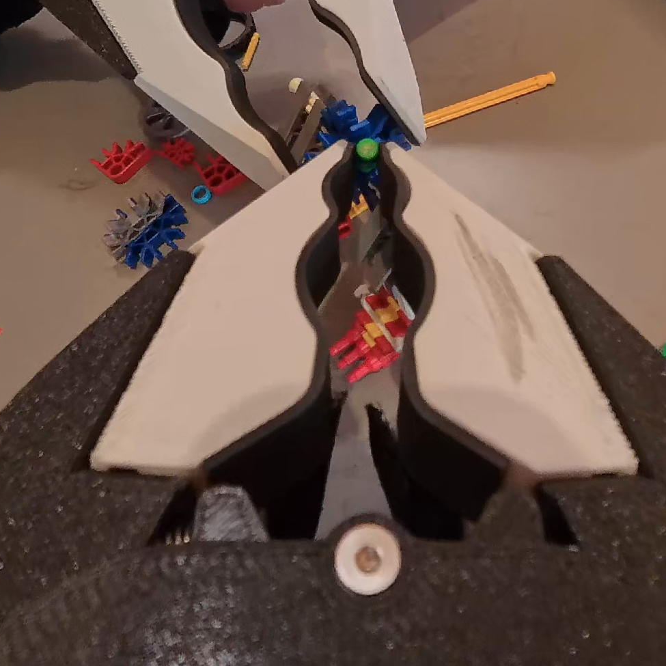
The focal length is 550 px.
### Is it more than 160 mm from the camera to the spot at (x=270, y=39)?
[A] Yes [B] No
[A] Yes

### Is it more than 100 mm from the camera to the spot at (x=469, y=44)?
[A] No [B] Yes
[B] Yes

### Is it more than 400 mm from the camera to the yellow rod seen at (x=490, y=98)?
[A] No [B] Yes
[A] No

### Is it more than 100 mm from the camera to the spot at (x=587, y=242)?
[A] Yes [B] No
[A] Yes

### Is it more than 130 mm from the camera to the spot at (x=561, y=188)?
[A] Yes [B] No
[A] Yes

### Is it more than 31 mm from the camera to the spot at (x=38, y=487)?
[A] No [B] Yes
[B] Yes

